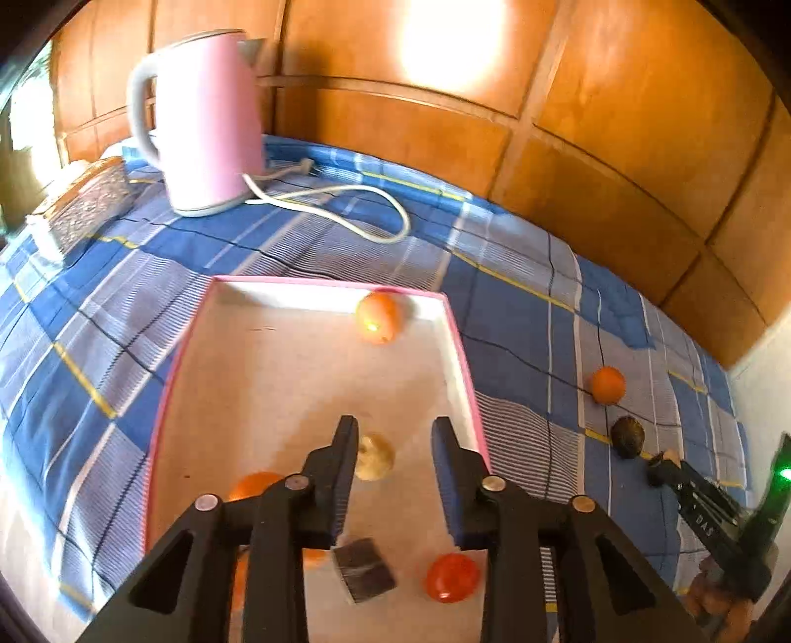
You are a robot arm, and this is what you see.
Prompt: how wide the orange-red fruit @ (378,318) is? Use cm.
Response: about 3.1 centimeters

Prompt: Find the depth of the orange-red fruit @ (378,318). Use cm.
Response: about 21.2 centimeters

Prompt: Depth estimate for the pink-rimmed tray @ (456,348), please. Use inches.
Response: about 8.3 inches

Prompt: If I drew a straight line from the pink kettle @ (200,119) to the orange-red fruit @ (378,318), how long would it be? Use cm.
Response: about 30.3 centimeters

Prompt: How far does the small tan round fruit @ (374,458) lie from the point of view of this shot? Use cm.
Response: about 15.0 centimeters

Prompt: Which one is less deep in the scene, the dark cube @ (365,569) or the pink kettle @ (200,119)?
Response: the dark cube

